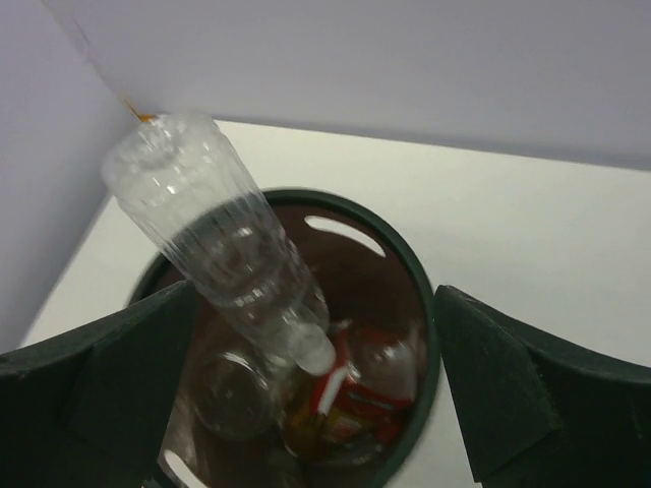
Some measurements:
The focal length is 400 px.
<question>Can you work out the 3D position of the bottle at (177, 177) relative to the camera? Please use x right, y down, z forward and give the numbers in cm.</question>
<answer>-7.4, -3.3, 20.2</answer>
